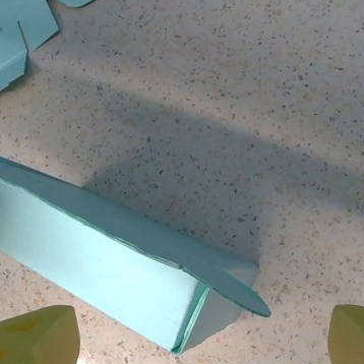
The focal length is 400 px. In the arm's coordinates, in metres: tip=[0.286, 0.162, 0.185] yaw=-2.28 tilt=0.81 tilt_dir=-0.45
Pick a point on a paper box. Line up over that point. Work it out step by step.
Paper box: pixel (74, 244)
Going straight down, the gripper lands at: (275, 312)
Gap right in the image ≈ -0.082 m
Gap up in the image ≈ 0.032 m
Image right, in the arm's axes = (cos(yaw), sin(yaw)) = (cos(-2.28), sin(-2.28)) = (-0.651, -0.759)
Image up, in the arm's axes = (-sin(yaw), cos(yaw)) = (0.759, -0.651)
Move = gap right × image right + gap up × image up = -0.082 × (-0.651, -0.759) + 0.032 × (0.759, -0.651) = (0.078, 0.041) m
Goal = tip + move = (0.286, 0.162) + (0.078, 0.041) = (0.364, 0.203) m
Length of the move = √(0.078² + 0.041²) = 0.088 m
Lined up to begin with (within 0.02 m)? 0.088 ≥ 0.02, so no
